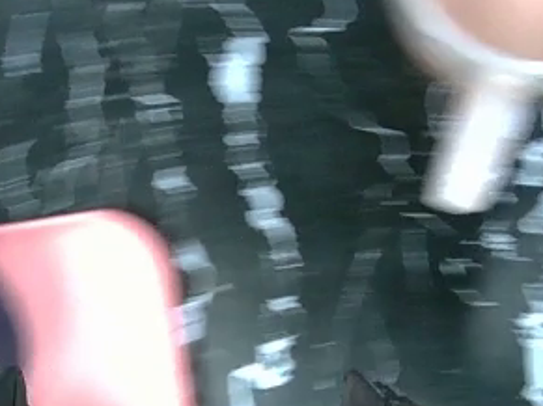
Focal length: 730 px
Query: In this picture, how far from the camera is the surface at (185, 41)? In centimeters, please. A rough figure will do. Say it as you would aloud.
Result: Thirty-two centimetres.
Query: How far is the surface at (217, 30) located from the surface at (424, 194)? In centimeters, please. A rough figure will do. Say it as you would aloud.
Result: Eleven centimetres.
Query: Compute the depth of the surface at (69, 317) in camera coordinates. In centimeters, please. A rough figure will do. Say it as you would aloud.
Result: Thirty-three centimetres.
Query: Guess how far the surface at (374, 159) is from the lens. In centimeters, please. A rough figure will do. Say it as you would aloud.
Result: Thirty-one centimetres.
